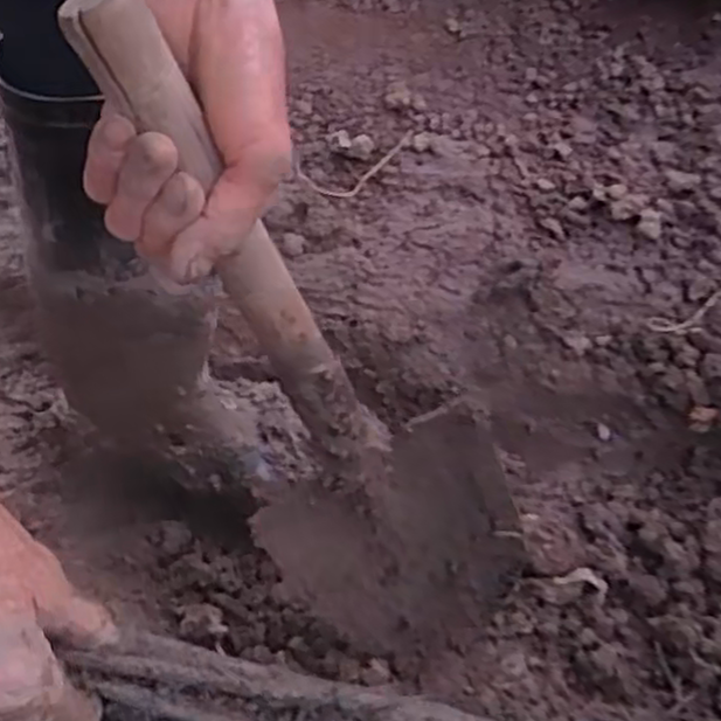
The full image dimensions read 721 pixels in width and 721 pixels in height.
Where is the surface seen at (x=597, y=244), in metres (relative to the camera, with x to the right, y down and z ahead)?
(0.170, -0.088, 0.700)

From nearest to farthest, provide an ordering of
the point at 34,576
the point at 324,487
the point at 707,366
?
1. the point at 34,576
2. the point at 324,487
3. the point at 707,366

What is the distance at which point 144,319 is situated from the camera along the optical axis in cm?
52.3

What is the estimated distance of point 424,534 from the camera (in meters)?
0.568

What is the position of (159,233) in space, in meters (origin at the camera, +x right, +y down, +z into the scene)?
(-0.080, -0.051, 0.338)

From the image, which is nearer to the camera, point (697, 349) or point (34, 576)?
point (34, 576)

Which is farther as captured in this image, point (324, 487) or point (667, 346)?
point (667, 346)

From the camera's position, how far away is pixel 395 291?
2.281 feet

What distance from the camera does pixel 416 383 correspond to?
68.9 centimetres

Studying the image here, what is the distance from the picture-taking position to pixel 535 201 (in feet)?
2.332

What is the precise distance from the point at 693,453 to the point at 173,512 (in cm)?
37.6

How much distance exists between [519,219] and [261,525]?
34.4cm

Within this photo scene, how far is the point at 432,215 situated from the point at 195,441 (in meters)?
0.259

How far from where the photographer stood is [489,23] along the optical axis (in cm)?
75.7

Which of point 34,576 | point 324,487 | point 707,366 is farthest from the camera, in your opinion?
point 707,366

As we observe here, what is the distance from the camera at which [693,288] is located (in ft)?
2.269

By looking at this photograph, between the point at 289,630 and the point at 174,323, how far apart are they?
22.2cm

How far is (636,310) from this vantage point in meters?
0.695

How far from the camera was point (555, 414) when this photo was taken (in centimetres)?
69.4

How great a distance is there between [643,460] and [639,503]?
3.3 cm

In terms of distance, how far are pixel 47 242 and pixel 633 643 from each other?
0.451 m

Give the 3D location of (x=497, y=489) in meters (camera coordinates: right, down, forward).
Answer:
(0.077, 0.076, 0.559)
